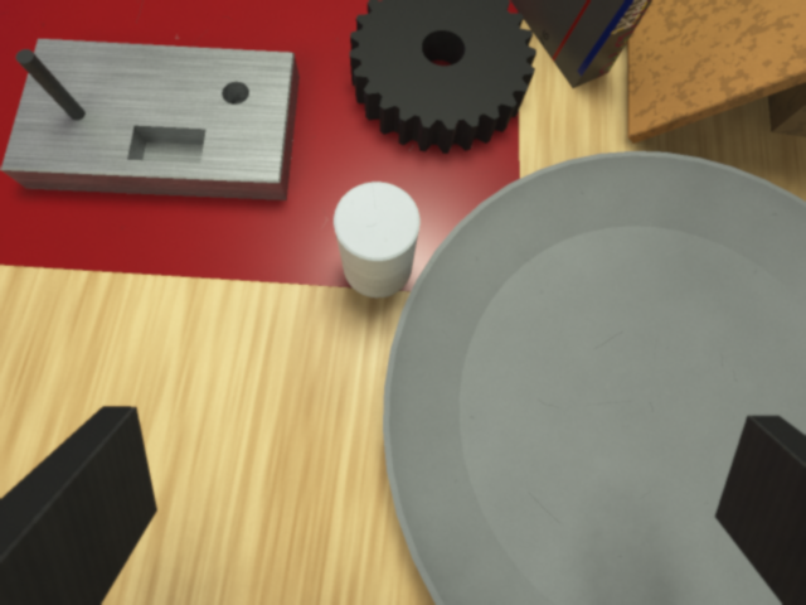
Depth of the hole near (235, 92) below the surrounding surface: 0.9 cm
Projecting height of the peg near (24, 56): 2.4 cm
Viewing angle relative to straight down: 16°
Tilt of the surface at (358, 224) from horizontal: 0°
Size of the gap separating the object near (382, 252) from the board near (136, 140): 2.6 cm
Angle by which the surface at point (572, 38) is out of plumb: 11°
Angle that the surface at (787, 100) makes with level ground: 90°
